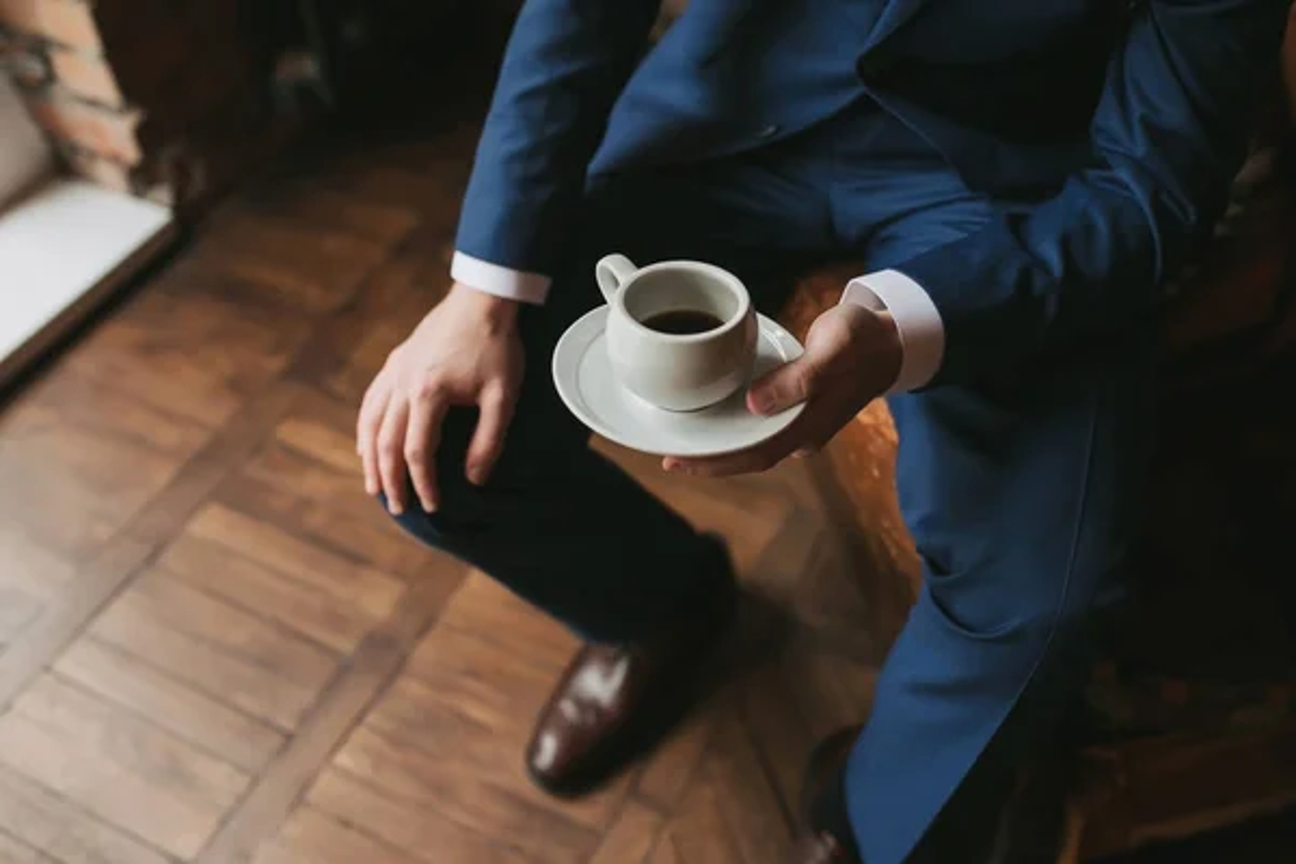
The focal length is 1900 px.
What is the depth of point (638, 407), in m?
1.16
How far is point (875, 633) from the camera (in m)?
1.65
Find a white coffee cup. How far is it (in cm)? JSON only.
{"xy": [677, 331], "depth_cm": 115.7}
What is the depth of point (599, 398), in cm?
116.8
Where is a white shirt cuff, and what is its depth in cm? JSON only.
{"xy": [906, 320], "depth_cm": 118.0}
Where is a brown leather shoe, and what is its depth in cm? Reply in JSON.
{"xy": [623, 700], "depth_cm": 155.1}
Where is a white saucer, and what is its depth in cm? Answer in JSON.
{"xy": [653, 422], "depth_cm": 114.8}
